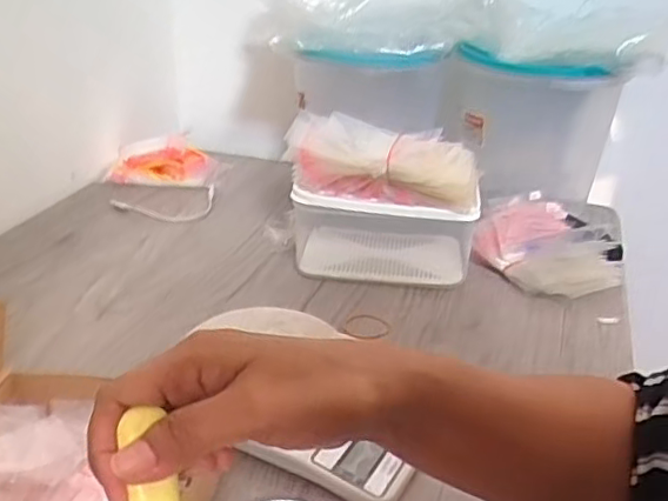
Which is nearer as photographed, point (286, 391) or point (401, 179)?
point (286, 391)

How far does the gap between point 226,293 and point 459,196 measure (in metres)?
0.257

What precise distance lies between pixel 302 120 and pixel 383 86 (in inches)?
7.77

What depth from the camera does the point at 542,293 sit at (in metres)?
0.707

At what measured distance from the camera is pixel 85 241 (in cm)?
78.7

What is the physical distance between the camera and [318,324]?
61.3 cm

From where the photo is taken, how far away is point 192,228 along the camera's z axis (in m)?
0.842

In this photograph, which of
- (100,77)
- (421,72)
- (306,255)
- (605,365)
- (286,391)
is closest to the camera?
(286,391)

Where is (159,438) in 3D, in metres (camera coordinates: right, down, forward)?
(-0.068, 0.073, 0.272)

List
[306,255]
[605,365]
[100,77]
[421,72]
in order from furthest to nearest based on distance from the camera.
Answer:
1. [100,77]
2. [421,72]
3. [306,255]
4. [605,365]

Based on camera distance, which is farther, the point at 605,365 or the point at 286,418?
the point at 605,365

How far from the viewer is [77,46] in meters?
1.166

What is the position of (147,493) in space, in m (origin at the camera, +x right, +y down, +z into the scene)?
(-0.073, 0.095, 0.276)

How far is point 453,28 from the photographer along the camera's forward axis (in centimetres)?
89.1

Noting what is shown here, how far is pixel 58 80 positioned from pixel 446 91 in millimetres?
715

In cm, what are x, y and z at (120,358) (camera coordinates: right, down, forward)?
(-19.0, 9.6, 62.4)

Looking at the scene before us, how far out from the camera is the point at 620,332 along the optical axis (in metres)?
0.670

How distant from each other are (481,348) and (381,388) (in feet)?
1.177

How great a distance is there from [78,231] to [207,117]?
42.6 cm

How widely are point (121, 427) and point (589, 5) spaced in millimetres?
955

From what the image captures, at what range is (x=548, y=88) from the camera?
32.46 inches

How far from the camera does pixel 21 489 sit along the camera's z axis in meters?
0.446

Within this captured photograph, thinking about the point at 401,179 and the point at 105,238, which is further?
the point at 105,238
